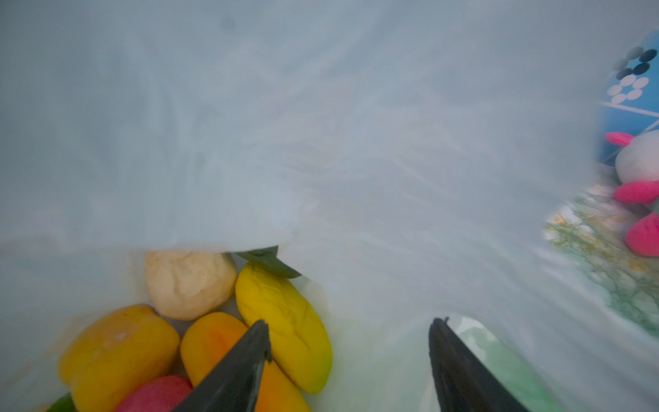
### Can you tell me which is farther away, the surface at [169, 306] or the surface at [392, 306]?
the surface at [392, 306]

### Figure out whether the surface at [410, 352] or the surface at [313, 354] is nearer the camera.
the surface at [313, 354]

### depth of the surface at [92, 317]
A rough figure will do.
9 inches

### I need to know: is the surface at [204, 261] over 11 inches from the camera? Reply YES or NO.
NO

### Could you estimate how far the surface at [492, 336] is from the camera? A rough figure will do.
9 inches

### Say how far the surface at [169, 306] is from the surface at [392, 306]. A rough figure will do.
8 inches

